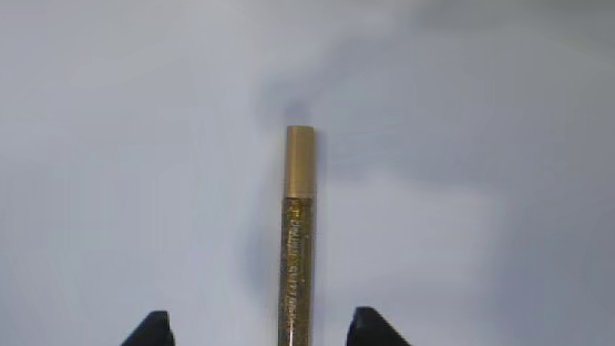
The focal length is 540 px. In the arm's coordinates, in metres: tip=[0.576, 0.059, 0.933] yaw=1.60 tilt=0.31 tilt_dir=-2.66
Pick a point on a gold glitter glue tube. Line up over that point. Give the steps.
Gold glitter glue tube: pixel (298, 201)
Going straight down, the gripper lands at: (291, 227)
Gap right in the picture ≈ 0.003 m
Gap up in the picture ≈ 0.012 m
Picture right, in the arm's axes = (cos(yaw), sin(yaw)) = (cos(1.60), sin(1.60)) = (-0.029, 1.000)
Picture up, in the arm's axes = (-sin(yaw), cos(yaw)) = (-1.000, -0.029)
Move = gap right · picture right + gap up · picture up = 0.003 · (-0.029, 1.000) + 0.012 · (-1.000, -0.029) = (-0.012, 0.003) m
Target = tip + move = (0.576, 0.059) + (-0.012, 0.003) = (0.564, 0.062) m
Distance to move = √((-0.012)² + 0.003²) = 0.012 m
Lined up before moving (within 0.02 m)? 0.012 < 0.02, so yes
